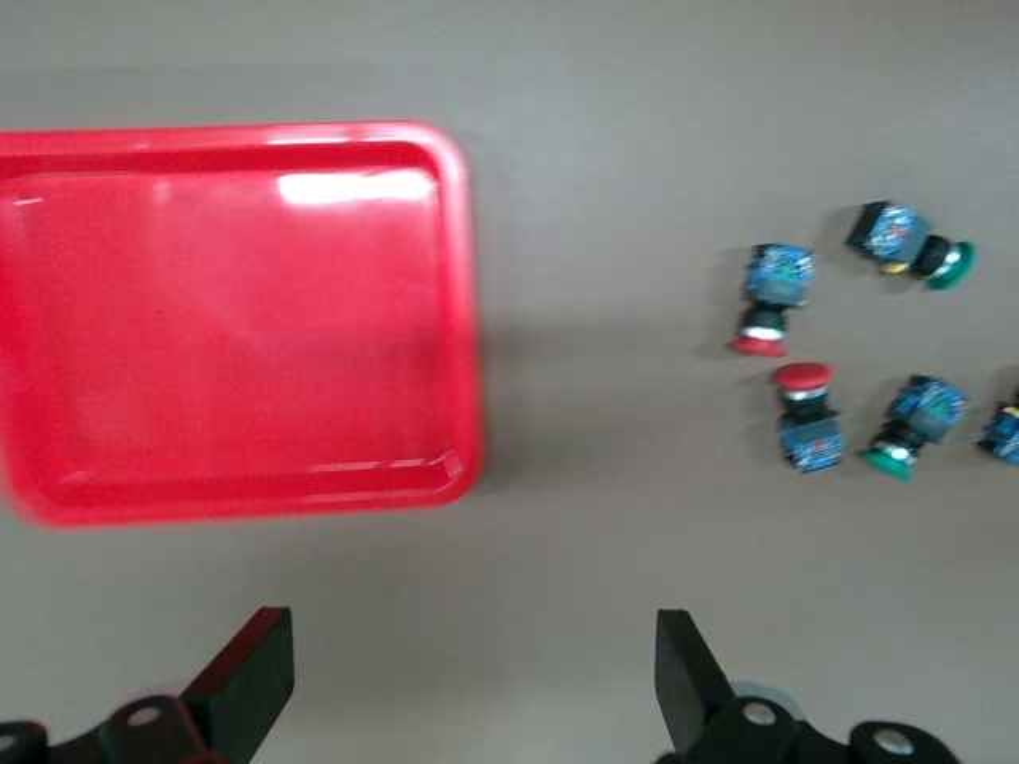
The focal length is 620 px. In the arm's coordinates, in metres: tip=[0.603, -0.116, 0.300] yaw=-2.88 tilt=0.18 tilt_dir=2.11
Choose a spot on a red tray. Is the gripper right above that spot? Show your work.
Red tray: pixel (239, 319)
Spot straight below the gripper: (478, 374)
Offset right in the image: about -0.168 m
Offset up in the image: about 0.041 m
Image right, in the arm's axes = (cos(yaw), sin(yaw)) = (cos(-2.88), sin(-2.88)) = (-0.966, -0.259)
Image up, in the arm's axes = (-sin(yaw), cos(yaw)) = (0.259, -0.966)
Move = offset right * image right + offset up * image up = -0.168 * (-0.966, -0.259) + 0.041 * (0.259, -0.966) = (0.173, 0.004) m
New position = tip + move = (0.603, -0.116) + (0.173, 0.004) = (0.776, -0.112) m
Distance to move = sqrt(0.173^2 + 0.004^2) = 0.173 m
Lined up (within 0.02 m)? 0.173 >= 0.02, so no
